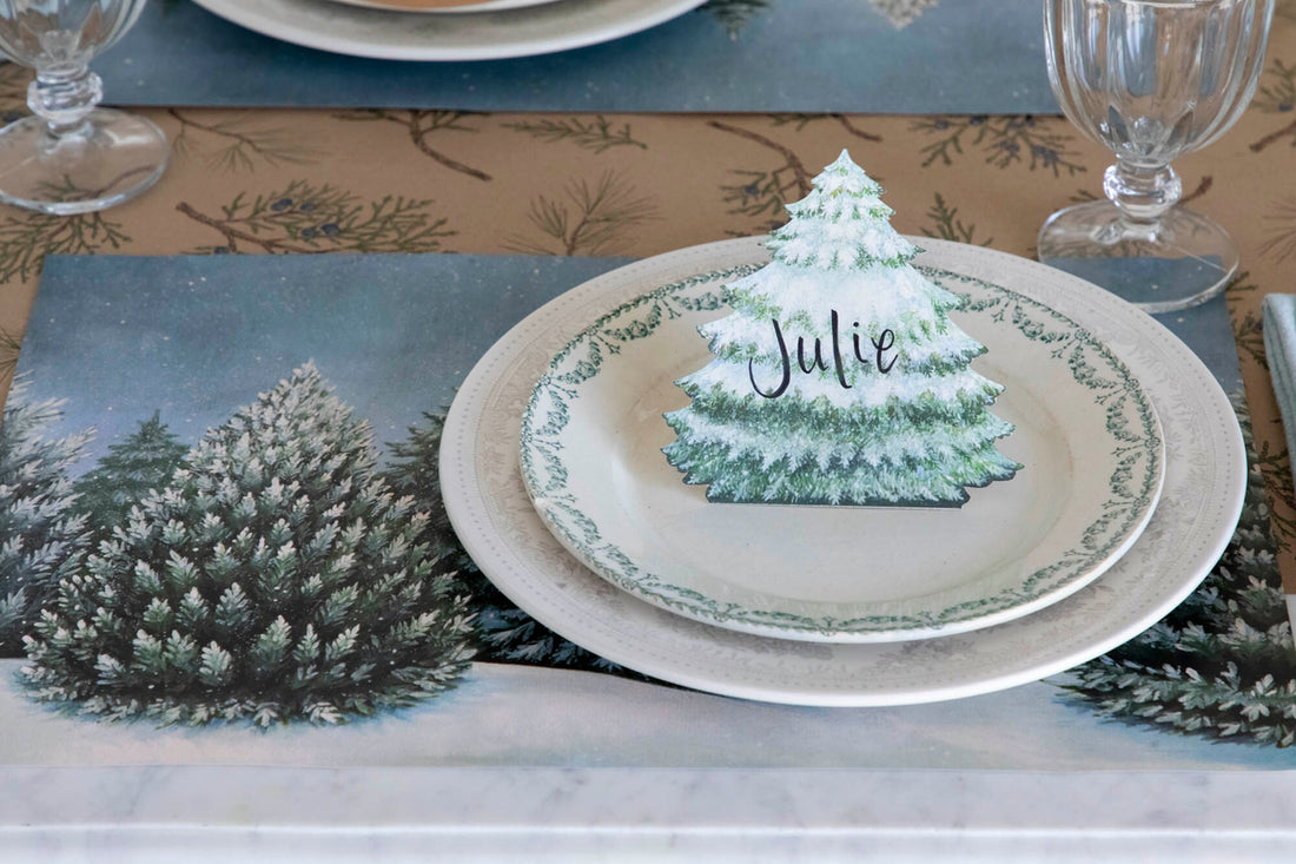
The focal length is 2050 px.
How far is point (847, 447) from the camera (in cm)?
62.2
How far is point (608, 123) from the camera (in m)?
0.86
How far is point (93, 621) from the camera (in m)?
0.61
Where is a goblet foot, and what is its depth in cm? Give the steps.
Pixel: (1141, 255)
Edge pixels: (1039, 236), (1236, 270)
Apparent size = sqrt((1236 - 1039)^2 + (270 - 236)^2) = 200 px
Actual size: about 7.5 cm
Distance from the camera = focal length * actual size / apparent size = 2050 * 7.5 / 200 = 76.9 cm
